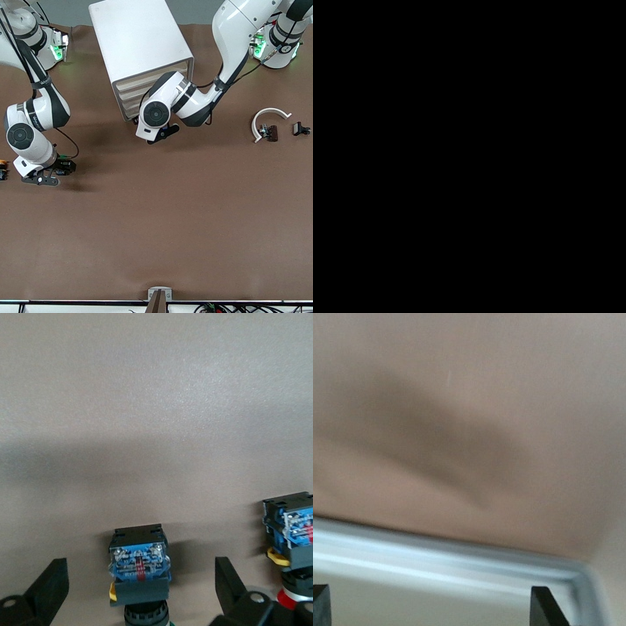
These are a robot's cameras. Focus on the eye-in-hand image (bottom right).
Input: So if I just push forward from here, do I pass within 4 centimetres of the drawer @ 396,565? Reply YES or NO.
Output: YES
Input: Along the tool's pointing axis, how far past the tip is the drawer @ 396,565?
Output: 2.2 inches
